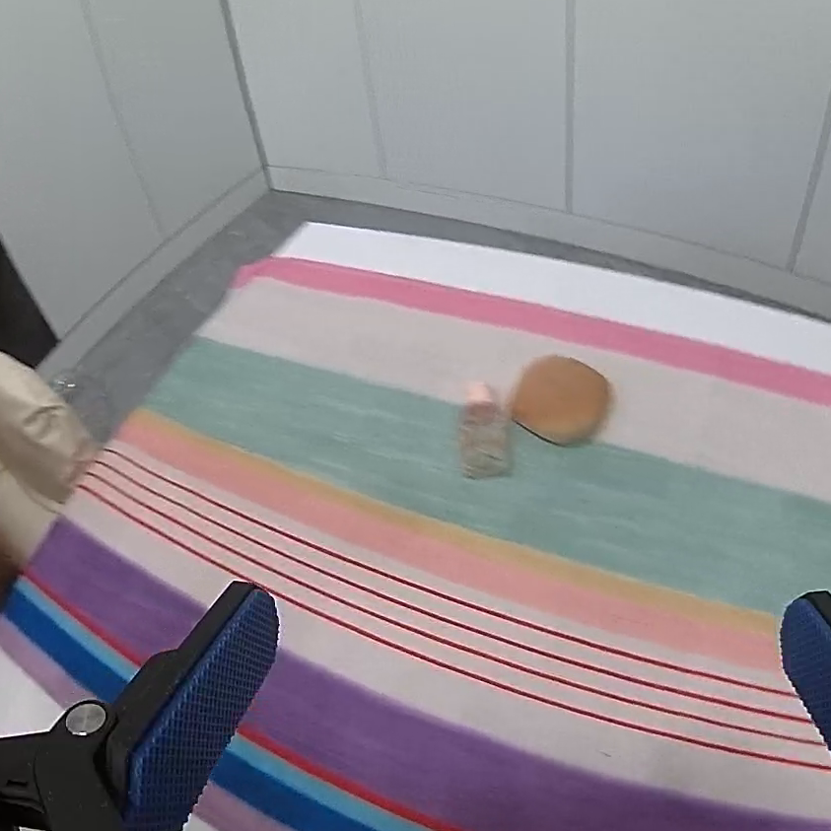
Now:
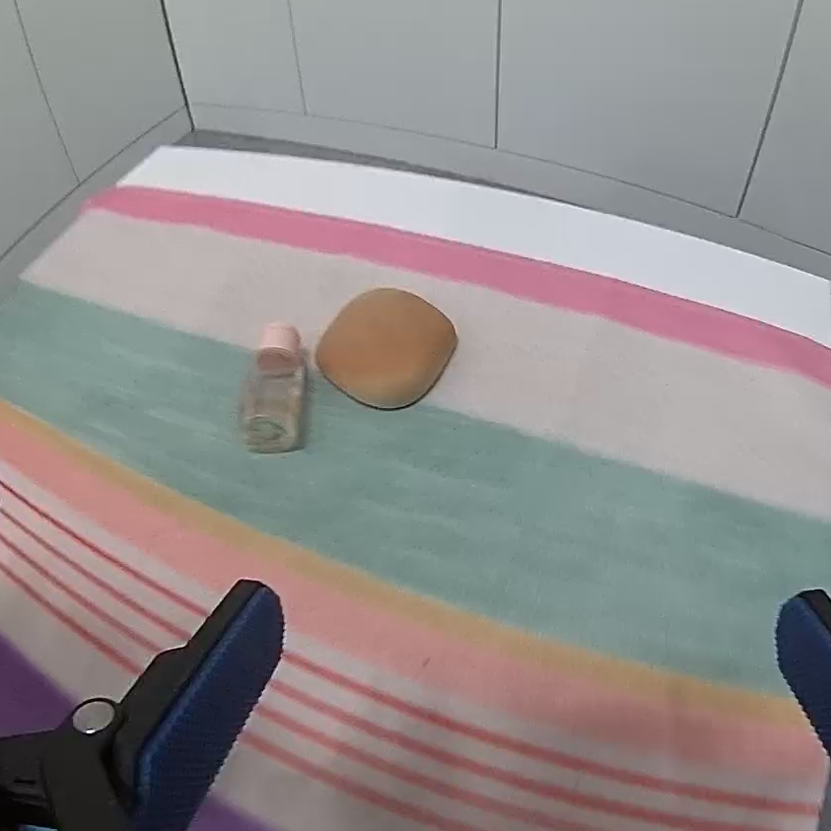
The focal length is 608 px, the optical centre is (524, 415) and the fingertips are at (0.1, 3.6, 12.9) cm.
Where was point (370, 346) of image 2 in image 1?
[553, 399]
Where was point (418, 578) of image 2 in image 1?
[607, 561]
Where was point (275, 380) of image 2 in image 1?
[486, 425]
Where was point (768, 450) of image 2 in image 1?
out of view
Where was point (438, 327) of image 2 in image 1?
[599, 385]
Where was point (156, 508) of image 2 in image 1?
[390, 522]
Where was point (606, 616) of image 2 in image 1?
[737, 581]
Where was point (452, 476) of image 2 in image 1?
[623, 492]
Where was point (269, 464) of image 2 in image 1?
[481, 487]
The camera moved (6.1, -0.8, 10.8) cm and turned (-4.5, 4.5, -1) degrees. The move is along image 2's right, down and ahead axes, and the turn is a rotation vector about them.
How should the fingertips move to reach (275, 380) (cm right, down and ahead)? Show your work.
In image 1: (486, 425)
Lens distortion: too large to triangulate
Depth by eye ≈ 26.2 cm
Right of the camera ≈ -11.4 cm
Down from the camera ≈ -1.6 cm
Offset = (right, down, depth) - fingertips = (-11.4, -1.6, 26.2) - (0.1, 3.6, 12.9) = (-11.5, -5.2, 13.3) cm
If I closed now, would that point be between the fingertips? no
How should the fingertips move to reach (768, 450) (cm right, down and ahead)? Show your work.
In image 1: out of view, so can't triangulate
Depth by eye ≈ 27.2 cm
Right of the camera ≈ 11.6 cm
Down from the camera ≈ 1.7 cm
Offset = (right, down, depth) - fingertips = (11.6, 1.7, 27.2) - (0.1, 3.6, 12.9) = (11.5, -1.9, 14.3) cm
If I closed now, would that point be between the fingertips? no
